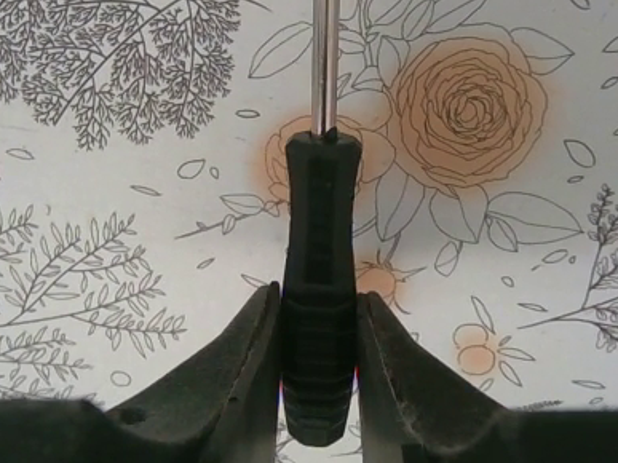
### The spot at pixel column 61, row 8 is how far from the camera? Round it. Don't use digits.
Sixteen centimetres

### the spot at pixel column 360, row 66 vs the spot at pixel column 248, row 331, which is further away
The spot at pixel column 360, row 66

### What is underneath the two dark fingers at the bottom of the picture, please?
A pale surface with a floral pattern

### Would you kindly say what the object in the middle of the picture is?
It is a tool with a black handle and a shiny metal shaft, and it looks like a screwdriver.

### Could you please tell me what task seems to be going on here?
The gripper seems to be grasping a black-handled tool, perhaps to pick it up or put it down.

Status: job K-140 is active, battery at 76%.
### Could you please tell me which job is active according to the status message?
Job K-140

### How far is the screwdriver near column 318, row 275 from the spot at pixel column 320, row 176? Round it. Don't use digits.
Two centimetres

